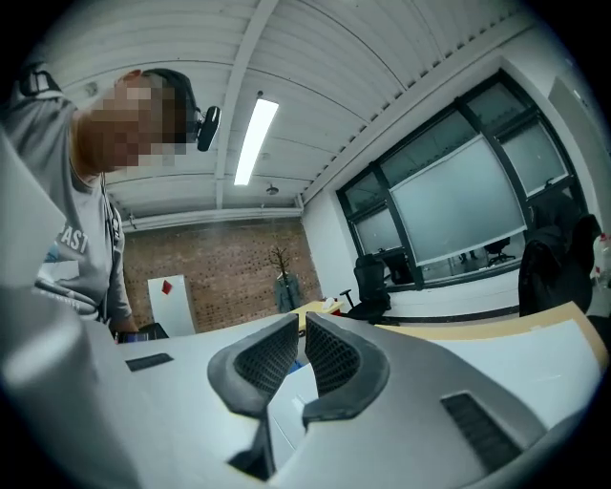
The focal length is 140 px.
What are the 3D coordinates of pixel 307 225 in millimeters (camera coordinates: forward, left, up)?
(3585, -141, 413)

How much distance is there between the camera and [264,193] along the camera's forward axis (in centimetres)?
294.2

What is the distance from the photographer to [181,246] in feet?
7.340

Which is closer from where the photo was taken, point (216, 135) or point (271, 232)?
point (216, 135)

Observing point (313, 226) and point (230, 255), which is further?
point (313, 226)

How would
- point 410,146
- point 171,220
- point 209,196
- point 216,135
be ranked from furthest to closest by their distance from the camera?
point 209,196
point 171,220
point 410,146
point 216,135

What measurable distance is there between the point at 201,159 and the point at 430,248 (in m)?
3.508

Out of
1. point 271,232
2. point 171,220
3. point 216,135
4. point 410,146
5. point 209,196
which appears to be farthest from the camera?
point 271,232

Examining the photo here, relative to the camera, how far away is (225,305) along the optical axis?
234.6cm

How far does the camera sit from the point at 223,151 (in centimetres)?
142.7

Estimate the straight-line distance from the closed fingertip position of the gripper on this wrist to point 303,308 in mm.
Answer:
1832

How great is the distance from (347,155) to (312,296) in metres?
3.017

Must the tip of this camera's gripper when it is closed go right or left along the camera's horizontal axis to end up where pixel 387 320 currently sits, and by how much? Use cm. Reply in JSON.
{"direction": "right", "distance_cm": 127.1}

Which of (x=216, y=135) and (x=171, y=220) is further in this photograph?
(x=171, y=220)

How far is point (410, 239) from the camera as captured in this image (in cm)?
198.4

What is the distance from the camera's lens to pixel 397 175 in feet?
6.709

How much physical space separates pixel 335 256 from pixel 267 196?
1963 mm

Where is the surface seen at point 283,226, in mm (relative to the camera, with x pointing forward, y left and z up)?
(3446, 463, 375)

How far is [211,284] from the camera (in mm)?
2337

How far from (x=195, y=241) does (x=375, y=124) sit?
3.654 m

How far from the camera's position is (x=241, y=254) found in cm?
276.9

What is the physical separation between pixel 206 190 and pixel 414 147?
3568 mm

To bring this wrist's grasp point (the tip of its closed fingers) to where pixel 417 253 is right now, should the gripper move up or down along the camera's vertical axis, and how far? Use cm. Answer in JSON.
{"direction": "down", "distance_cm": 12.2}

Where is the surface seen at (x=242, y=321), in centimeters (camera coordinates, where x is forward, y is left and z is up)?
(239.3, 112.5, -147.9)

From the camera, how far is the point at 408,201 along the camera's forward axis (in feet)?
6.350

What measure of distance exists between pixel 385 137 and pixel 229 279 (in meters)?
3.542

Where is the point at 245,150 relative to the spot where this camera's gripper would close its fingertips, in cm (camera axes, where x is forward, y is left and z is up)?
(125.1, 60.5, 105.2)
